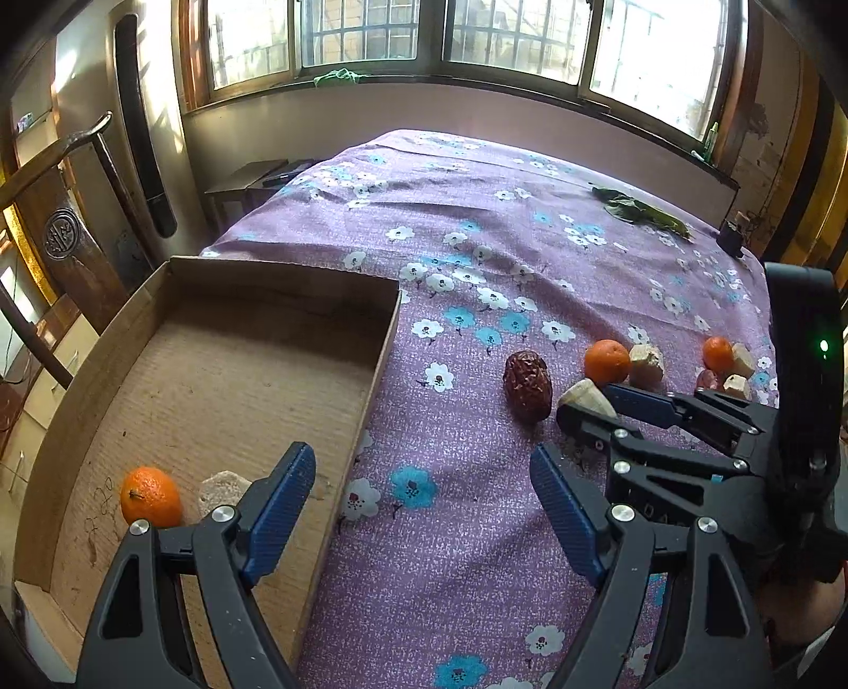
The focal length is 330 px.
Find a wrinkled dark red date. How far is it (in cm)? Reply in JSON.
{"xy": [528, 388], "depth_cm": 17.7}
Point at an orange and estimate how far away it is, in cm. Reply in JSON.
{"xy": [604, 364], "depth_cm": 19.1}
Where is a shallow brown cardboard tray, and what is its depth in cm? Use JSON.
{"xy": [225, 362], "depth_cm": 18.7}
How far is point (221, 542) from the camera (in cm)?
5.9
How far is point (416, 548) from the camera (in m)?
0.138
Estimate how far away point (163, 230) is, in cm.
120.4
